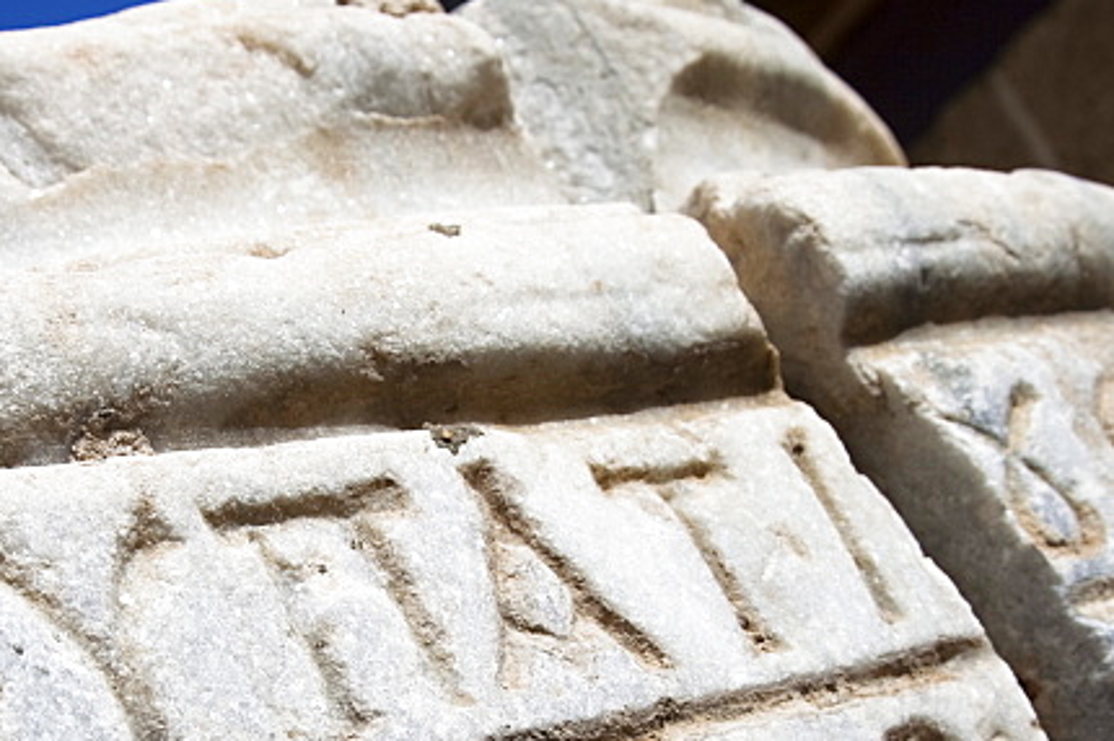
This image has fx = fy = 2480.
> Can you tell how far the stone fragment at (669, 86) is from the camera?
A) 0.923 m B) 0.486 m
A
